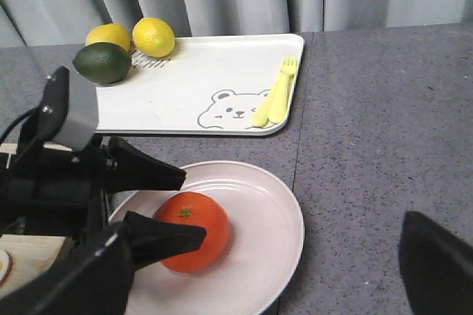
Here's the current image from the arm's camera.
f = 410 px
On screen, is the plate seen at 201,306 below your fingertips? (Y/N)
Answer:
Y
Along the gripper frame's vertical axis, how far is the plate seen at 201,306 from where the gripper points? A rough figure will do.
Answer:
down 19 cm
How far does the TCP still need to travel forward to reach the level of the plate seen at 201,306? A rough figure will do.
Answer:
18 cm
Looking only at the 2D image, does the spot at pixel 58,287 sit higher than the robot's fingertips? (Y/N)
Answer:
N
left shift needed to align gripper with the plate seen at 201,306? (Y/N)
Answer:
Y
